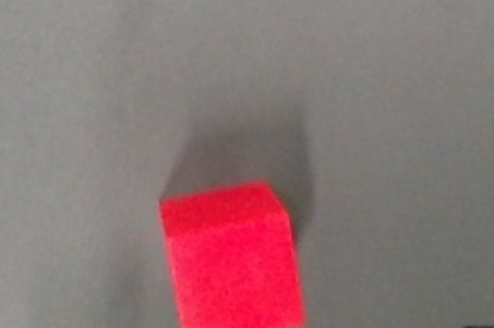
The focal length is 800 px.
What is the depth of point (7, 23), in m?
0.238
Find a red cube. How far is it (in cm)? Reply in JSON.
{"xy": [226, 236], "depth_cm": 21.5}
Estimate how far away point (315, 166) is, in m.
0.261
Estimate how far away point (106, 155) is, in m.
0.249
